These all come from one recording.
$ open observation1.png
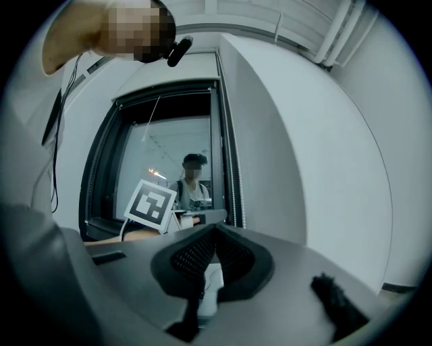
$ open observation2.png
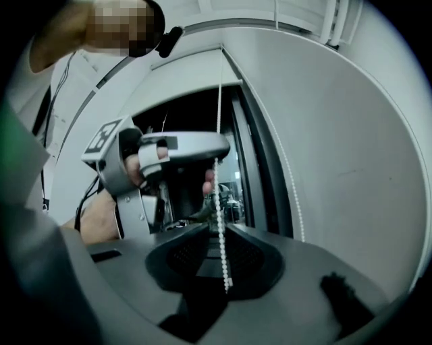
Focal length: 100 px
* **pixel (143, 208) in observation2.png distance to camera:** 3.9 in
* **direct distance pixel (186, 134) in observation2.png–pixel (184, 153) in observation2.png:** 0.8 in
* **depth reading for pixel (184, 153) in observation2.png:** 3.9 in
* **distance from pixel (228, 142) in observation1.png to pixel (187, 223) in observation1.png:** 11.0 in
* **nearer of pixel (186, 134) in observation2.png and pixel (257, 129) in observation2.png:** pixel (186, 134) in observation2.png
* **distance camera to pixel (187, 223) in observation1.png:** 6.3 in
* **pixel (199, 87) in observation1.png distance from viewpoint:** 18.4 in
